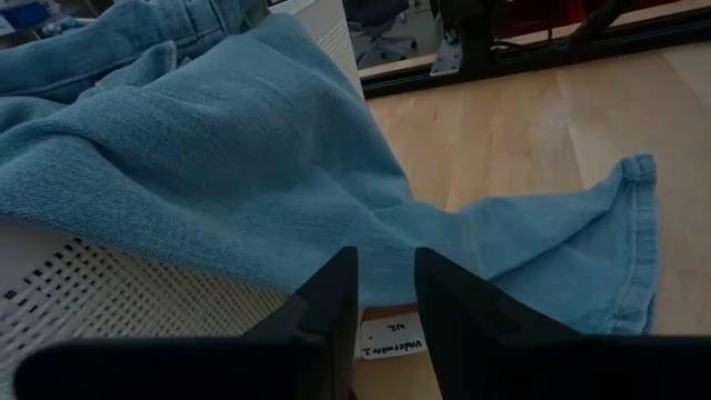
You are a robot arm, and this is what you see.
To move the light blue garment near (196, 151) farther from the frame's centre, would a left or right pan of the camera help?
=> right
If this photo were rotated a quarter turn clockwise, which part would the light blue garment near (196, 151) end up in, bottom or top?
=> top
